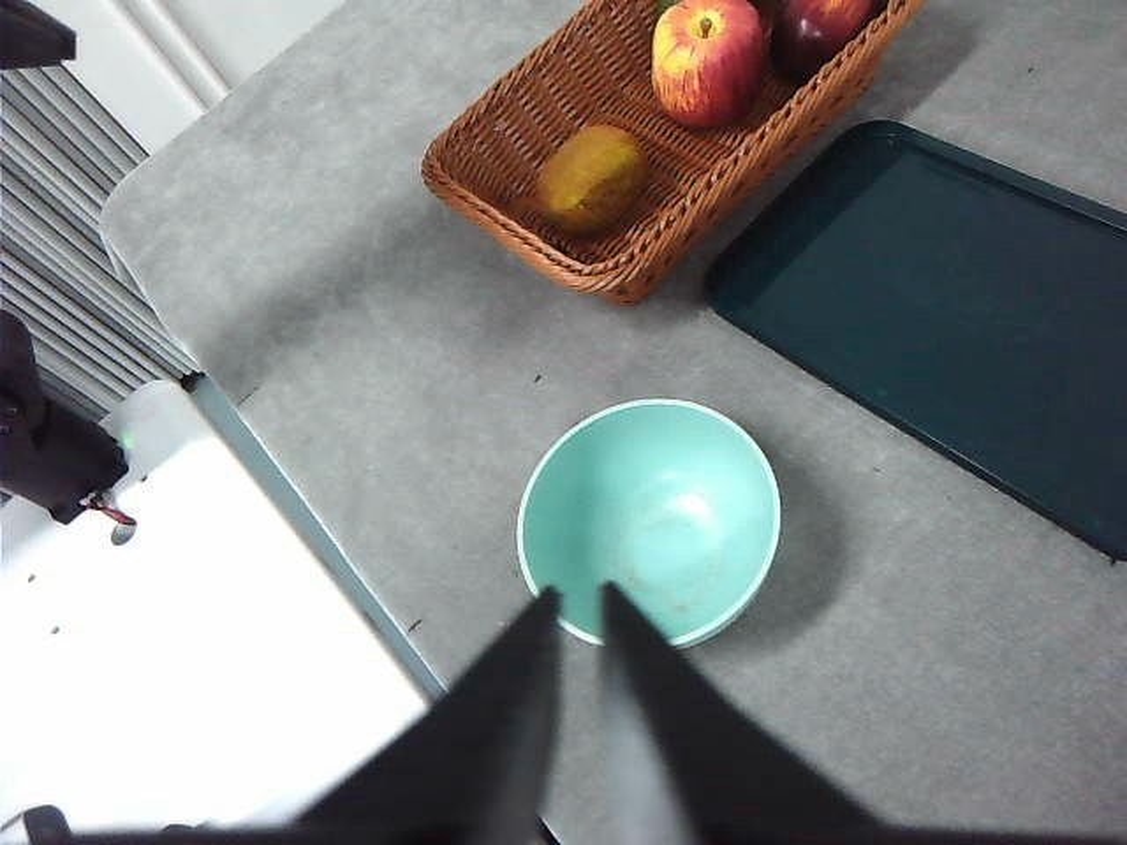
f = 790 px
Input: Is the gripper opening of 10 cm wide enough to fit around the golden oval fruit? Answer in JSON.
Output: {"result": true}
Input: To get the plate seen at (x=953, y=300) over to the golden oval fruit, would it have to go right or left in the image? Answer in JSON.
Output: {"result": "left"}
Input: Going by the photo, to move the empty mint-green bowl seen at (x=648, y=520) to where the plate seen at (x=953, y=300) is, would you go right or left? Answer in JSON.
Output: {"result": "right"}
Input: The golden oval fruit is the goal: which vertical direction on screen gets the empty mint-green bowl seen at (x=648, y=520) there? Answer in JSON.
Output: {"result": "up"}
Input: In this photo, which way must the empty mint-green bowl seen at (x=648, y=520) travel vertically to reach the plate seen at (x=953, y=300): up or down? Answer in JSON.
Output: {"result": "up"}
